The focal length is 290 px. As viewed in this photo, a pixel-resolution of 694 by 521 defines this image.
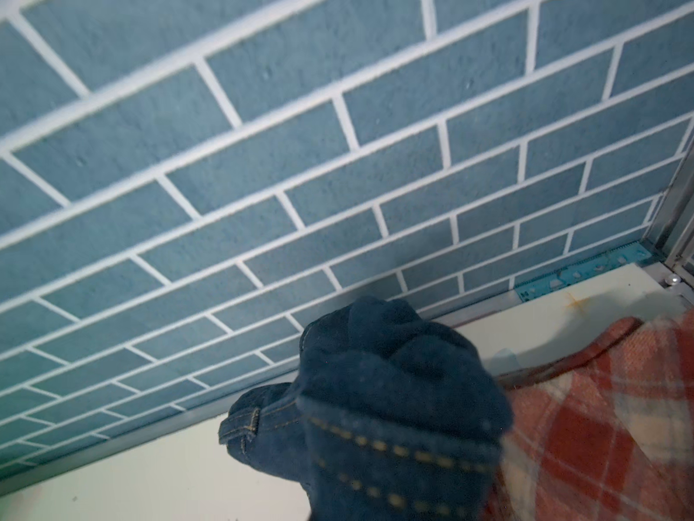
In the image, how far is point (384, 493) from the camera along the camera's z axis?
2.48 inches

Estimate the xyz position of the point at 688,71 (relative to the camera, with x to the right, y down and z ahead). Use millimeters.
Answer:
(257, -134, 203)

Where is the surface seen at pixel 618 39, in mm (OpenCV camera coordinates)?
(182, -138, 185)

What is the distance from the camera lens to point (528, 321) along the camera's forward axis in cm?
29.9

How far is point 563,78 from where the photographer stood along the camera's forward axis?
19.7cm

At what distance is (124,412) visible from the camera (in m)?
0.404

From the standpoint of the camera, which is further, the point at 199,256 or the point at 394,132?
the point at 199,256

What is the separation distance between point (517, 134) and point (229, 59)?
0.665ft

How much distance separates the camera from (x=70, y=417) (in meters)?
0.392

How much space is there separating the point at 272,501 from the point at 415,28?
0.386 metres

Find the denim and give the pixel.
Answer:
(391, 406)

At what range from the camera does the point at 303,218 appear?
0.244 metres

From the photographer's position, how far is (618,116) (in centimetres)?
22.0

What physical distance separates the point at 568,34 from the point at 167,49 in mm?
237

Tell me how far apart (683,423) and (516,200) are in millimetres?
192

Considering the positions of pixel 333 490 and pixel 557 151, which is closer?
pixel 333 490

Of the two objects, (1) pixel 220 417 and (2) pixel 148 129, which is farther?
(1) pixel 220 417

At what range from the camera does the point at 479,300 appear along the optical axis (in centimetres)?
35.7
